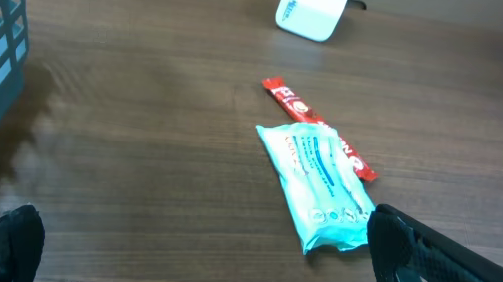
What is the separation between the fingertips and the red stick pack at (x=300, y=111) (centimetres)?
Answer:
27.7 cm
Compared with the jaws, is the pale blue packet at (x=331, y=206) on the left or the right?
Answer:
right
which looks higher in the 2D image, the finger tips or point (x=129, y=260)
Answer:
the finger tips
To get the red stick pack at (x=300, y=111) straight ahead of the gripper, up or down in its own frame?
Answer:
down
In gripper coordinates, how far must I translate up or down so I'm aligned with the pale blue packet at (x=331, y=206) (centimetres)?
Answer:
down 10.8 cm
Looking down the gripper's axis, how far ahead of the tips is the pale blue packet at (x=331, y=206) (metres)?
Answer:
0.123 m
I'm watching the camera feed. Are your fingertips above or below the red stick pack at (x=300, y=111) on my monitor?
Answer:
below
